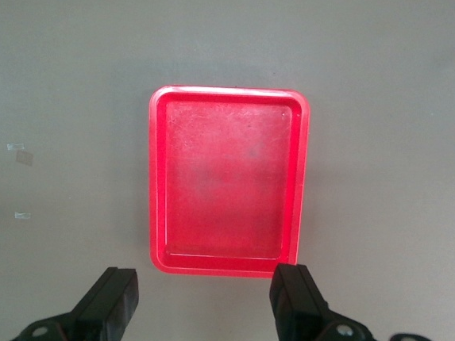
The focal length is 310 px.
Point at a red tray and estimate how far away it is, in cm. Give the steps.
Pixel: (227, 146)
Endpoints: (223, 275), (230, 88)
Size in pixels = √((230 - 223)² + (275 - 88)²) = 187 px
Real size ≈ 33.2 cm
Depth = focal length · real size / size in pixels = 310 · 33.2 / 187 = 55.0 cm
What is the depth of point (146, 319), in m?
0.615
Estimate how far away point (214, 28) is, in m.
0.510
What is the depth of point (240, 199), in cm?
56.1
